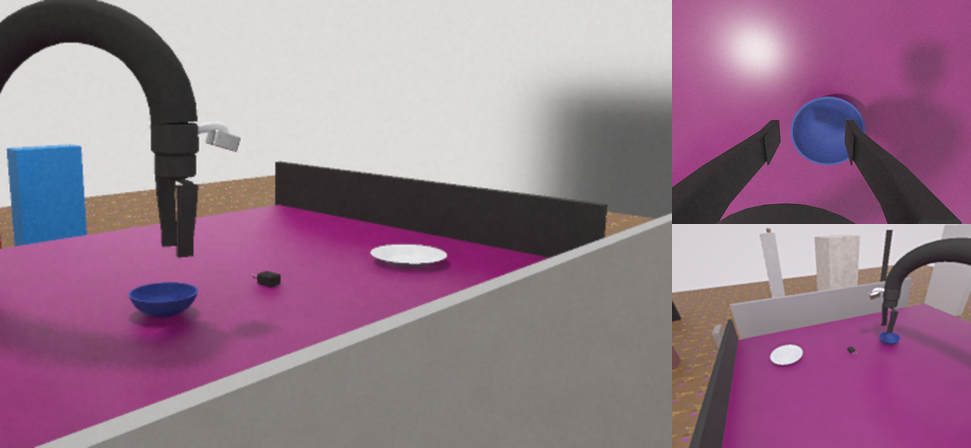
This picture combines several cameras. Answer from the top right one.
As the crow flies, the spot at (941, 38) to the bowl near (824, 129) is 19.6 centimetres.
The segment joining the spot at (679, 115) and the spot at (716, 98) has a length of 6.7 centimetres.
Along the camera's viewing axis, the bowl near (824, 129) is 25.3 centimetres out.
The distance between the lens and the spot at (716, 98) is 24.5 centimetres.
The camera is separated from the spot at (941, 38) by 21.6 centimetres.
The depth of the spot at (765, 11) is 21.0 centimetres.
